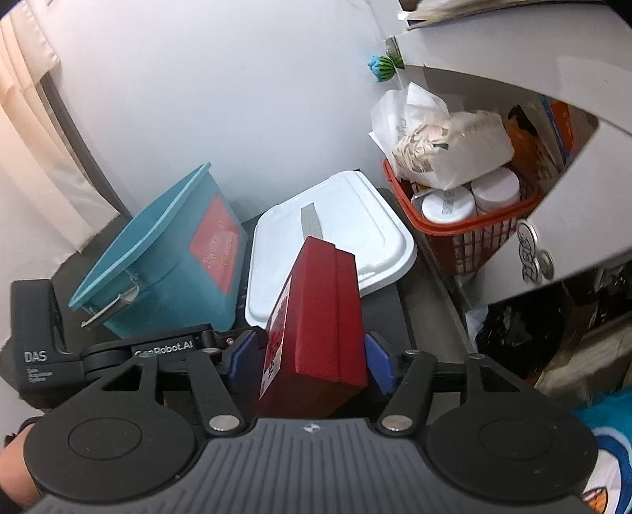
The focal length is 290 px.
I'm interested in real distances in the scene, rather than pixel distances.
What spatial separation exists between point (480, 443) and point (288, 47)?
512 mm

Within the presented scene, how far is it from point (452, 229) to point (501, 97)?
0.862 feet

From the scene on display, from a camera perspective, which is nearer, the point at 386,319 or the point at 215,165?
the point at 386,319

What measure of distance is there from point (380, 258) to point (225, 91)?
15.19 inches

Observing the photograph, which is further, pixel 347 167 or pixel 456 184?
pixel 347 167

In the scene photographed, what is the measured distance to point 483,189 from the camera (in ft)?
0.746

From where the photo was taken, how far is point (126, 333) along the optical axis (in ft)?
1.021

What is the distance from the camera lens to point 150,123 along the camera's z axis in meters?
0.449

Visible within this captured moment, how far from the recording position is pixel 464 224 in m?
0.227

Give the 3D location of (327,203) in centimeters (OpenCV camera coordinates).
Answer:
(2.3, -9.5, 41.3)

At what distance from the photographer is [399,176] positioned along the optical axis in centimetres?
35.3

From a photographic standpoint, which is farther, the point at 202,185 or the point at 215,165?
the point at 215,165

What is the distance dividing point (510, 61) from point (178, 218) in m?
0.313

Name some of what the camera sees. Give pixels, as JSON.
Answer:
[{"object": "red box", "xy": [316, 316]}]

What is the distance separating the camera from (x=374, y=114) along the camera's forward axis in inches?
15.27

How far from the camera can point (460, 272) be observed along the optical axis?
28.7 centimetres

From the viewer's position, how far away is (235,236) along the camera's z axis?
442mm

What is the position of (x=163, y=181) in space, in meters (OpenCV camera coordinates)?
(-0.297, -0.177, 0.526)
